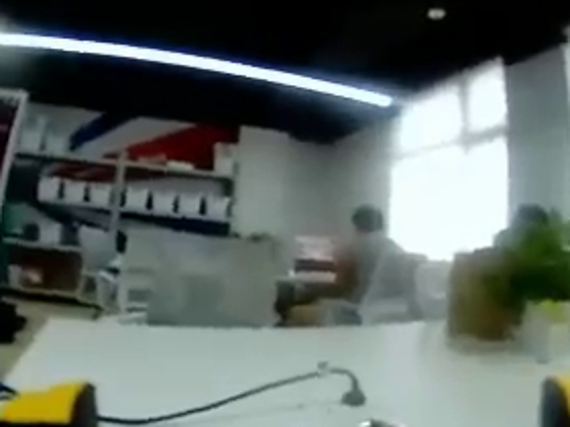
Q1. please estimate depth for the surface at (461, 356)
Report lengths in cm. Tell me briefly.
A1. The depth of the surface at (461, 356) is 91.3 centimetres.

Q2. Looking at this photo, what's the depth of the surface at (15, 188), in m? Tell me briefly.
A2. From the lens, the surface at (15, 188) is about 3.109 metres away.

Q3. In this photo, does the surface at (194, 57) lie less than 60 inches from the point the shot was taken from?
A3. no

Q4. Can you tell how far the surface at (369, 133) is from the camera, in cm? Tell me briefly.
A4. The distance between the lens and the surface at (369, 133) is 494.1 centimetres.

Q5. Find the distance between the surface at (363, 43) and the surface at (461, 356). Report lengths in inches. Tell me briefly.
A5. The real-world distance between the surface at (363, 43) and the surface at (461, 356) is approximately 117.4 inches.

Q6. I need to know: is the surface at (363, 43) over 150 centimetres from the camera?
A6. yes

